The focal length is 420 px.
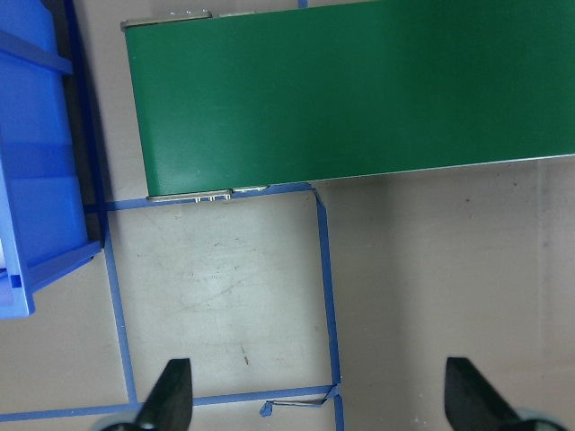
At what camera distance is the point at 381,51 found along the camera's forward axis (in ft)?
1.21

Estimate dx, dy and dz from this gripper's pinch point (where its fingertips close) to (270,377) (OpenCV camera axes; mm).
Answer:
(-35, 129, 324)

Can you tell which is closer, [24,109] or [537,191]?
[24,109]

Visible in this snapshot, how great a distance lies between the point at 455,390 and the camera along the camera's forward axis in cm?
13.7

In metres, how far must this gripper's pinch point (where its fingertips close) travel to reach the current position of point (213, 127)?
0.27

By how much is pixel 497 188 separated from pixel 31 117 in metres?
0.47

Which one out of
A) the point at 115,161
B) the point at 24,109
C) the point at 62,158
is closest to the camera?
the point at 24,109

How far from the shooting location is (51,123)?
40.4 centimetres

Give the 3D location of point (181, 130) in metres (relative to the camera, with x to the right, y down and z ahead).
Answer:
(-0.098, -0.078, 0.376)

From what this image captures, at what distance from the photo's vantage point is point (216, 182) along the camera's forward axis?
0.38 m

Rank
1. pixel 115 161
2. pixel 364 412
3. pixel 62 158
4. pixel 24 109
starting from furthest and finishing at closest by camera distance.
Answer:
1. pixel 364 412
2. pixel 115 161
3. pixel 62 158
4. pixel 24 109

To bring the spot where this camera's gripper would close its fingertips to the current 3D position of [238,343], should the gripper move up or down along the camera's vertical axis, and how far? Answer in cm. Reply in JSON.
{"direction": "down", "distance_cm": 8.8}

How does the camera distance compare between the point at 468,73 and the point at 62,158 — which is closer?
the point at 468,73

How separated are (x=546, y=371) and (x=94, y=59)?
0.61 m

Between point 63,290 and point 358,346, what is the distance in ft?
1.12

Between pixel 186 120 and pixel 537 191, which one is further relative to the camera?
pixel 537 191

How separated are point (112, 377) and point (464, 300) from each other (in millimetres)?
415

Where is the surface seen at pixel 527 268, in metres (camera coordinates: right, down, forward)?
(0.267, 0.058, 0.467)

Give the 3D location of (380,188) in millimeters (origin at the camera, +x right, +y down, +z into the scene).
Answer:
(99, -32, 454)

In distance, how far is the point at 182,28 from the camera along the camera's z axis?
36.3cm

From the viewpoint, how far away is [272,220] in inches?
18.06

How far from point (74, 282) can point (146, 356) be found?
0.12 metres

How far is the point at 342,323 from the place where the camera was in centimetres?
47.6

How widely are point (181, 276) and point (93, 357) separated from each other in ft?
0.47

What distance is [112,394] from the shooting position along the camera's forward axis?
19.20 inches

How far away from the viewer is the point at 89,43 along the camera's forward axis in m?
0.43

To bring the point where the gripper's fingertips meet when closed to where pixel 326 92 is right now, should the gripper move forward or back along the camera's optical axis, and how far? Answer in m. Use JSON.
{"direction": "forward", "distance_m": 0.212}
